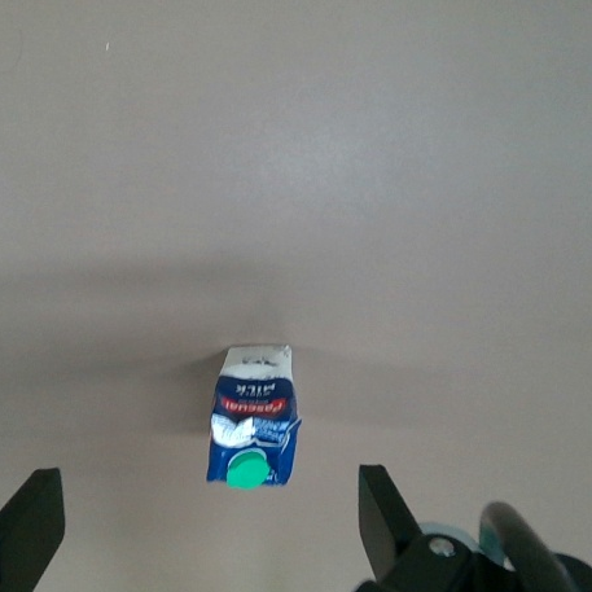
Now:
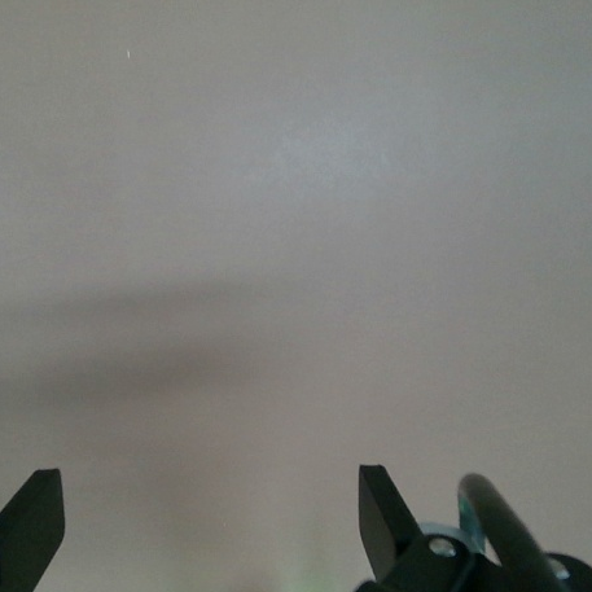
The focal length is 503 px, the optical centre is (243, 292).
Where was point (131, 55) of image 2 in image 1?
[109, 47]
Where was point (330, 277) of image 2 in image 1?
[310, 304]
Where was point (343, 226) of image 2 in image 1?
[328, 250]
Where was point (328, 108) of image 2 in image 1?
[320, 121]
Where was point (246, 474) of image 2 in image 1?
[206, 506]
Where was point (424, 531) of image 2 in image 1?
on the gripper
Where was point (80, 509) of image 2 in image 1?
hidden
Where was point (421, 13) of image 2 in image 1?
[428, 26]
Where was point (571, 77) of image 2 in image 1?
[585, 108]
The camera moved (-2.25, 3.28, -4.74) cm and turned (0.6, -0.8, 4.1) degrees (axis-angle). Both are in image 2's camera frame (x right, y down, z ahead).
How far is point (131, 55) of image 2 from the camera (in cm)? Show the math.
Match in image 1: (109, 47)
Lens distortion: small
Without the rotation = (109, 47) rotated by (-0.6, 0.8, -4.1) degrees = (100, 64)
Parallax in x = 100 - 131 = -31 px
Pixels from centre = 100 - 243 = -143 px
Depth = (focal length * move right - pixels from centre * move ahead) / parallax = (503 * (-2.25) - (-143) * (-4.74)) / (-31) = (-1131.75 - 677.82) / (-31) = -1809.57 / (-31) = 58.4 cm
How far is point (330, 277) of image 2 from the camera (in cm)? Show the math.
Match in image 1: (310, 304)
Lens distortion: small
Without the rotation = (310, 304) rotated by (-0.6, 0.8, -4.1) degrees = (318, 304)
Parallax in y = 304 - 277 = 27 px
Pixels from centre = 304 - 292 = 12 px
Depth = (focal length * move down - pixels from centre * move ahead) / parallax = (503 * 3.28 - 12 * (-4.74)) / 27 = (1649.84 - (-56.88)) / 27 = 1706.72 / 27 = 63.2 cm
